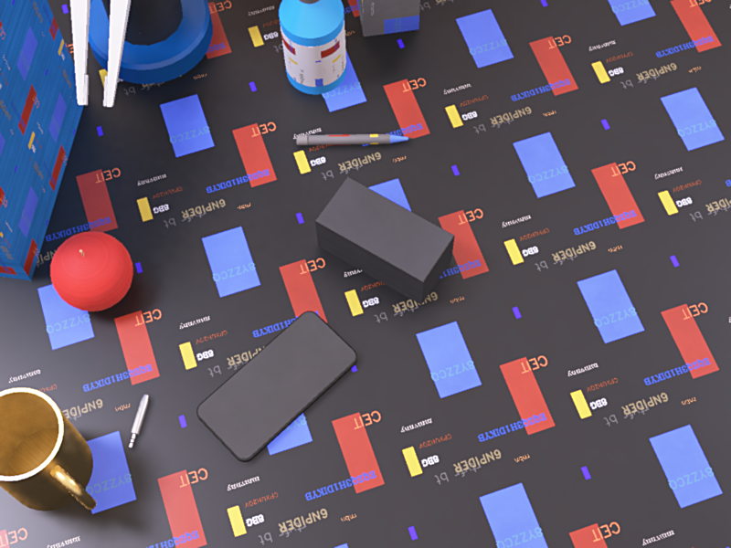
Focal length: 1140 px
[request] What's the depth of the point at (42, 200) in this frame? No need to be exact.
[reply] about 116 centimeters
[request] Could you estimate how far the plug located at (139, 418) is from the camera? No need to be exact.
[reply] about 109 centimeters
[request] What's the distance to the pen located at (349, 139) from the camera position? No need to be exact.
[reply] about 121 centimeters
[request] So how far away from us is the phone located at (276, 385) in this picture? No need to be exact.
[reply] about 110 centimeters
